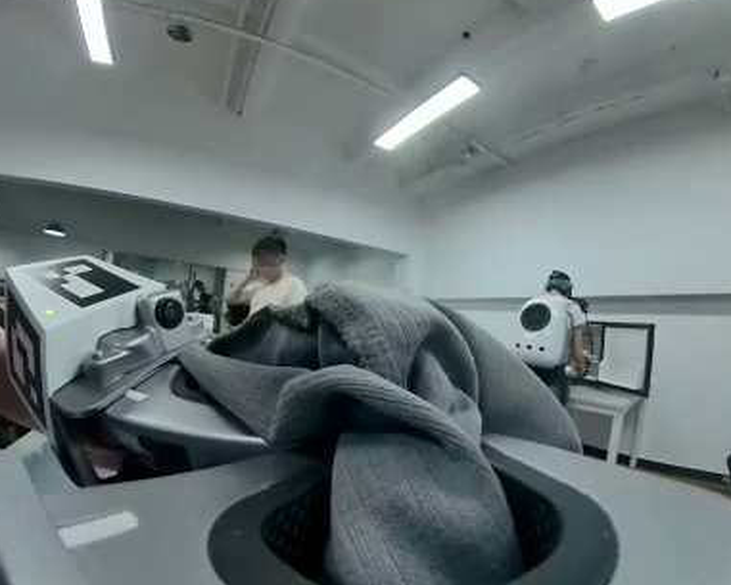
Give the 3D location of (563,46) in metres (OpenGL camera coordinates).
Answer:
(1.412, 1.879, -1.456)

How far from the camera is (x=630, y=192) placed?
1.769 meters

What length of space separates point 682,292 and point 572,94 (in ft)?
6.284

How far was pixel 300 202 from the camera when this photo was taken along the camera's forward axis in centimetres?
343.7

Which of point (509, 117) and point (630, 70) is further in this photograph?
point (509, 117)

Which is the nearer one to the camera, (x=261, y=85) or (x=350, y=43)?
(x=350, y=43)

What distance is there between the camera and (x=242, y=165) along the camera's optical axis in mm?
3103

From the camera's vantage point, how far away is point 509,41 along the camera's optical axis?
1.467 m

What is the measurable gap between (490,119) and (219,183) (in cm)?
295.2

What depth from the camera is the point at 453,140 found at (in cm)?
307.4

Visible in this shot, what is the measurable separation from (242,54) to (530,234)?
336.5 centimetres

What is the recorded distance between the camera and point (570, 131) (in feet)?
6.873

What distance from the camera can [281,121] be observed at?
3262mm

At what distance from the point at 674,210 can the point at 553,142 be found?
53.66 inches

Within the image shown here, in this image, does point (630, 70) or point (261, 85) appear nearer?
point (630, 70)

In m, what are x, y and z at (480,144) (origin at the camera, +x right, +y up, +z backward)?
(1.118, 1.495, -2.553)

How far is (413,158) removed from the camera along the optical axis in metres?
3.666
